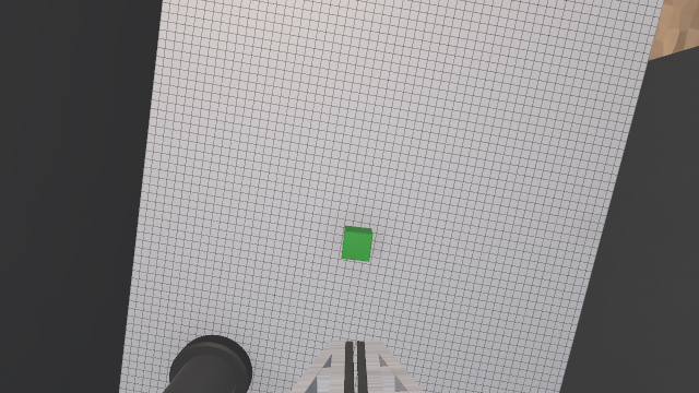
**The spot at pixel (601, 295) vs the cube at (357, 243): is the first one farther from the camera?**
yep

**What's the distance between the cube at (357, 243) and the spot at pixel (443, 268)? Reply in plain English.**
The straight-line distance between the cube at (357, 243) and the spot at pixel (443, 268) is 10.7 centimeters.

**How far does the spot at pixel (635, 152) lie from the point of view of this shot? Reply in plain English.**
The range from the camera to the spot at pixel (635, 152) is 74.0 centimeters.

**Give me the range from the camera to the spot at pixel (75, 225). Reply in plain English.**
From where the picture was taken, the spot at pixel (75, 225) is about 72.6 centimeters away.

